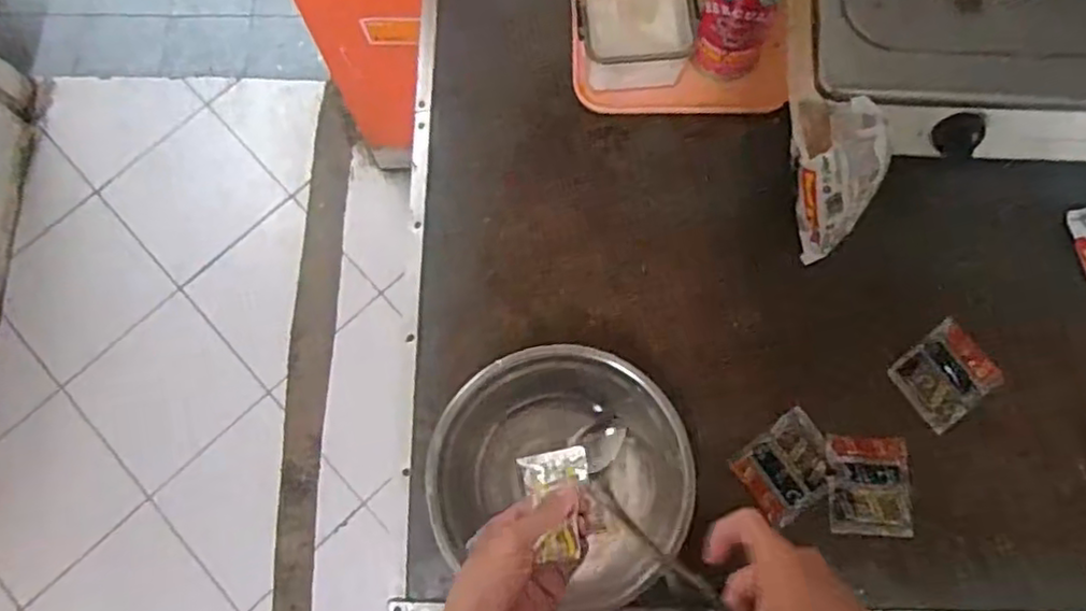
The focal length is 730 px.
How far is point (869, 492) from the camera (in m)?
0.646
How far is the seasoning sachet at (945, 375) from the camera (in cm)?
67.5
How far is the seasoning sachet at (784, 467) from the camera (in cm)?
65.6
